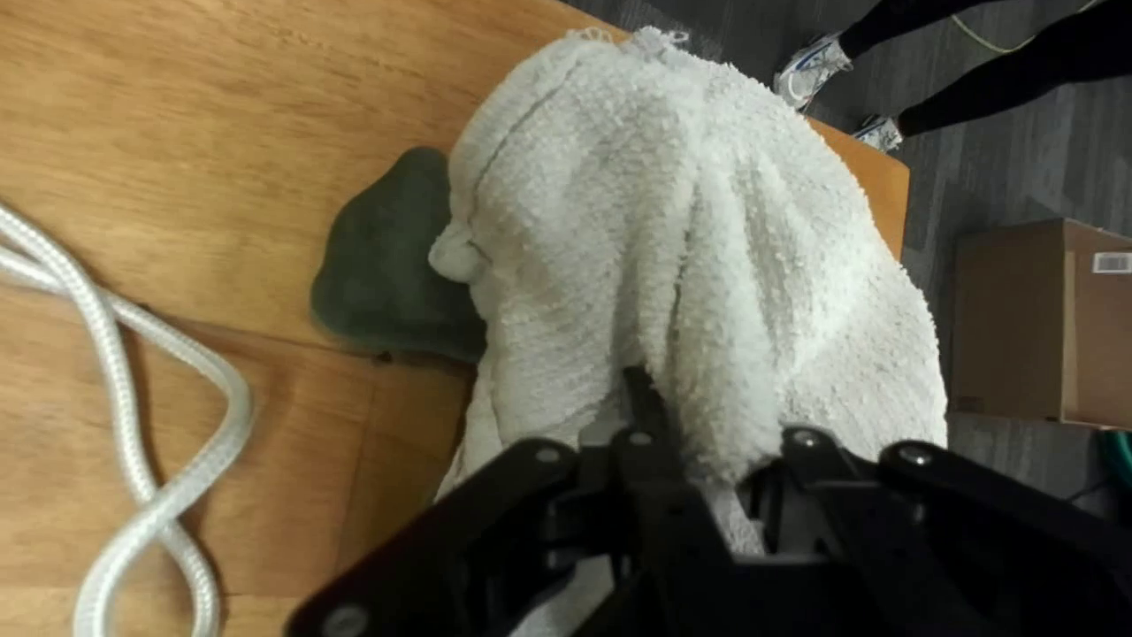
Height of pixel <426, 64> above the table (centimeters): 0.0
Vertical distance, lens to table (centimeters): 21.6
